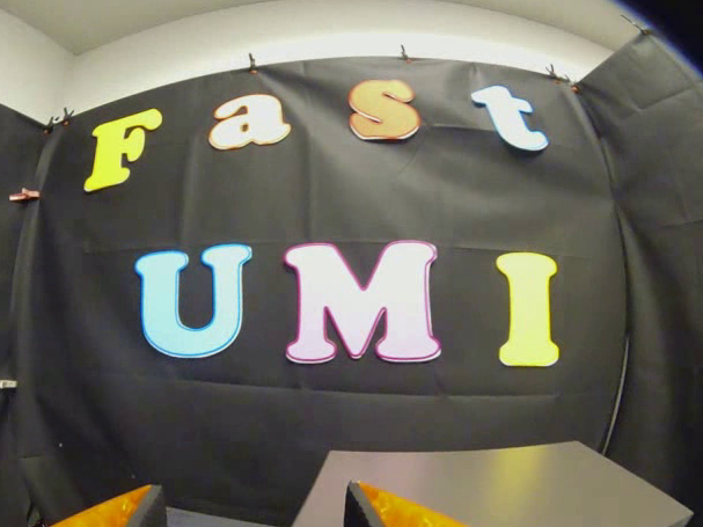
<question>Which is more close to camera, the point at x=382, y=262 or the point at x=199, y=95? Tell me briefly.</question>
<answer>The point at x=382, y=262 is closer to the camera.</answer>
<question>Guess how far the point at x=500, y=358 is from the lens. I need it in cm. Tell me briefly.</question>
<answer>Estimated at 83.2 centimeters.</answer>
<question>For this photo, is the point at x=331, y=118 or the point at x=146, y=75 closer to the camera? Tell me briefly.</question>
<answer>The point at x=331, y=118 is closer to the camera.</answer>
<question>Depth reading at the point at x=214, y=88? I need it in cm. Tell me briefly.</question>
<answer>I'd estimate 112.2 centimeters.</answer>
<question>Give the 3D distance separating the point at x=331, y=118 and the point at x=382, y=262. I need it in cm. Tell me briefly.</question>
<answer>Roughly 51.2 centimeters in a straight line.</answer>
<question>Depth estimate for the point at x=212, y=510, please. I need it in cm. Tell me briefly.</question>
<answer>The depth is 73.0 centimeters.</answer>
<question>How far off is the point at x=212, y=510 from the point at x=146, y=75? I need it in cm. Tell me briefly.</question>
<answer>183.6 centimeters or so.</answer>
